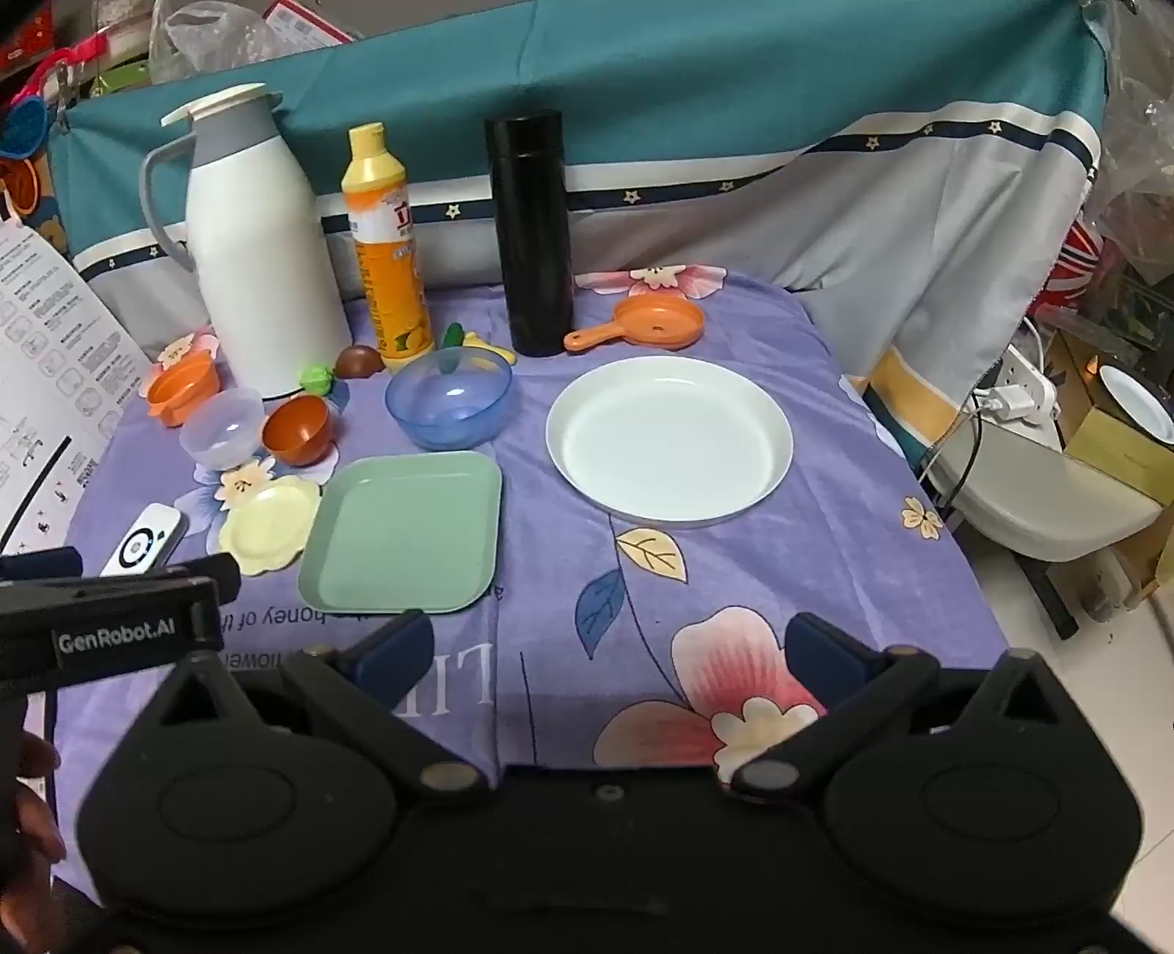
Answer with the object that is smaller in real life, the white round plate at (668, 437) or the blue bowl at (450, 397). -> blue bowl
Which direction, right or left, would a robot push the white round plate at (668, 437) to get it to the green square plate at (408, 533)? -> left
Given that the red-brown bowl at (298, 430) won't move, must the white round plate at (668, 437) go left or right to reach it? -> left
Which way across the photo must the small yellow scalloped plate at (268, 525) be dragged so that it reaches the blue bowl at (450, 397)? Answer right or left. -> right
